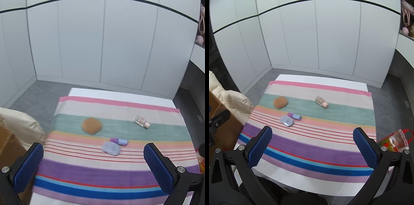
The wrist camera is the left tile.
extra depth of the pink-capped bottle at x=141, y=122 over the small purple tube at x=119, y=141 (cm) = 7.0
straight-line distance the spot at pixel x=194, y=114 to the small purple tube at x=119, y=141 (cm) = 143.7
the pale lilac case at x=111, y=147 depth (cm) = 33.8
estimated 3D distance, the pale lilac case at x=111, y=147 to the striped cloth at x=113, y=170 (cm) = 7.1
the striped cloth at x=113, y=170 z-depth (cm) = 29.4
